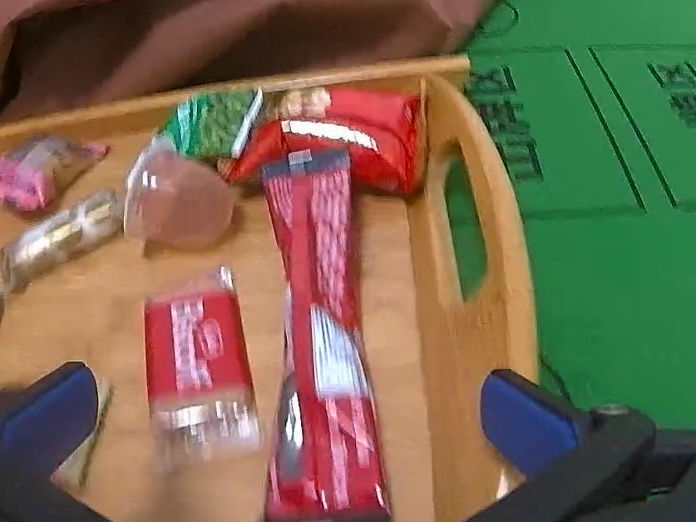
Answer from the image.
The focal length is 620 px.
The horizontal direction the red packet must move in the image to reach the red Biscoff biscuit is left.
Left/right direction to push the long red bar to the red Biscoff biscuit: left.
In this shot, the vertical image direction of the red packet with respect to the long red bar is up.
The answer for where the red Biscoff biscuit is vertically in the image relative to the red packet is down.
